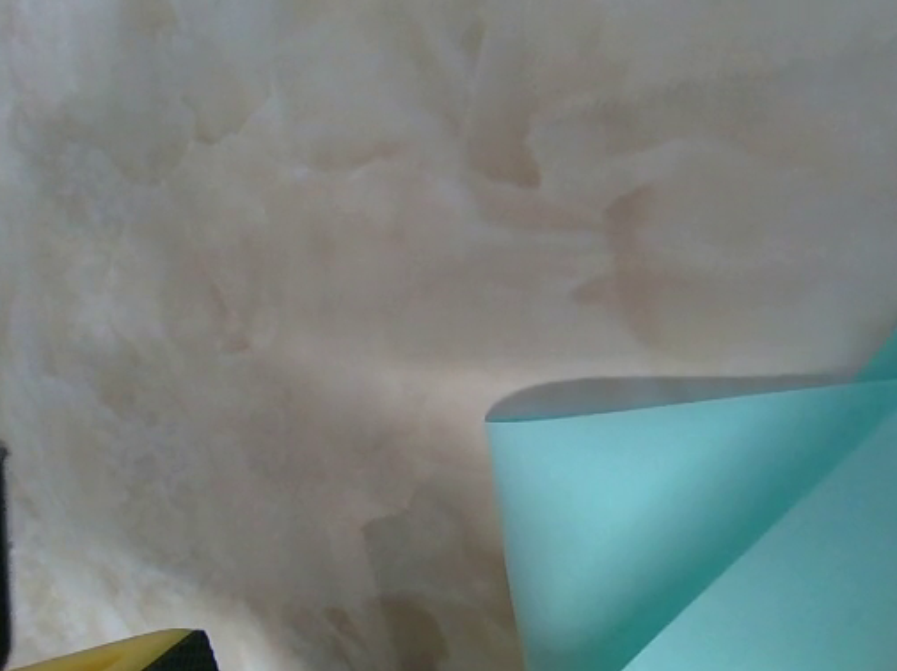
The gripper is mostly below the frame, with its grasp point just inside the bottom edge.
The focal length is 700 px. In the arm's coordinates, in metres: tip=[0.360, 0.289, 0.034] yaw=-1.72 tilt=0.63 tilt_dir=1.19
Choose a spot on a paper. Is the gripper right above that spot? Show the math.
Paper: at (748, 499)
Spot straight below the gripper: (629, 592)
Offset right in the image ≈ 0.016 m
Offset up in the image ≈ 0.021 m
Image right, in the arm's axes = (cos(yaw), sin(yaw)) = (cos(-1.72), sin(-1.72)) = (-0.149, -0.989)
Image up, in the arm's axes = (-sin(yaw), cos(yaw)) = (0.989, -0.149)
Move = offset right * image right + offset up * image up = 0.016 * (-0.149, -0.989) + 0.021 * (0.989, -0.149) = (0.018, -0.019) m
Target = tip + move = (0.360, 0.289) + (0.018, -0.019) = (0.378, 0.270) m
Length of the move = sqrt(0.018^2 + (-0.019)^2) = 0.026 m
Lined up (within 0.02 m)? 0.026 >= 0.02, so no
